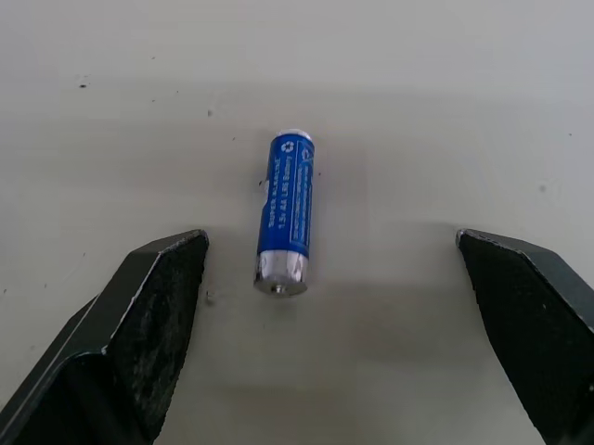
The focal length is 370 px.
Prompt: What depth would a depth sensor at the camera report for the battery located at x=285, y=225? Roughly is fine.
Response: 9 cm.

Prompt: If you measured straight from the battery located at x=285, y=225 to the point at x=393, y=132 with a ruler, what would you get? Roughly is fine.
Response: 5 cm.

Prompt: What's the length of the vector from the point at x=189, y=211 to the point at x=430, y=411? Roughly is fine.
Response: 8 cm.

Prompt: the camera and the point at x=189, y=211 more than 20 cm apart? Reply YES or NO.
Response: NO.

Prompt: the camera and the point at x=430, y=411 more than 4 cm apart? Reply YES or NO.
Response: YES.

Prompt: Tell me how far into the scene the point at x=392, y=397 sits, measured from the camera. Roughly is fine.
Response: 8 cm.

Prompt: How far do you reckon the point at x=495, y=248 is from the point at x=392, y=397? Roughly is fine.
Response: 4 cm.

